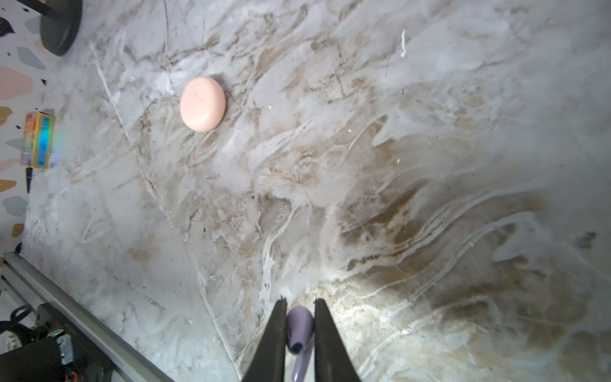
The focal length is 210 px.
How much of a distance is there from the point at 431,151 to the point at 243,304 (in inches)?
7.36

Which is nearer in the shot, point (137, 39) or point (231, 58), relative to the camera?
point (231, 58)

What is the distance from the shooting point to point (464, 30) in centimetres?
13.5

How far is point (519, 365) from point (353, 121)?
163mm

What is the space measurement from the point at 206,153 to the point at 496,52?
23.7 centimetres

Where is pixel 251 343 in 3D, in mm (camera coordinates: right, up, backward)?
(-42, -124, -183)

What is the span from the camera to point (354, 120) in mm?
160

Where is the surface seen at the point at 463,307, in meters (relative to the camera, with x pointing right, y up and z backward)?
(0.096, -0.066, -0.126)

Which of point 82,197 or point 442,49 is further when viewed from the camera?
point 82,197

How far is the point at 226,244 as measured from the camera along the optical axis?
20.1cm

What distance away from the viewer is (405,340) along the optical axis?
137 millimetres

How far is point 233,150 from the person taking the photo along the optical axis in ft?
0.674

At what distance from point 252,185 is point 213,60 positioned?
5.34 inches

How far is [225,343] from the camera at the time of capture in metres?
0.195

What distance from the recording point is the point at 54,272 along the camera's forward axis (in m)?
0.342

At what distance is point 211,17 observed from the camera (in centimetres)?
23.0

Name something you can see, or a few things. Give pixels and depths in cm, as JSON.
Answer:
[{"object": "lavender earbud", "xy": [299, 325], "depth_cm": 8.6}]
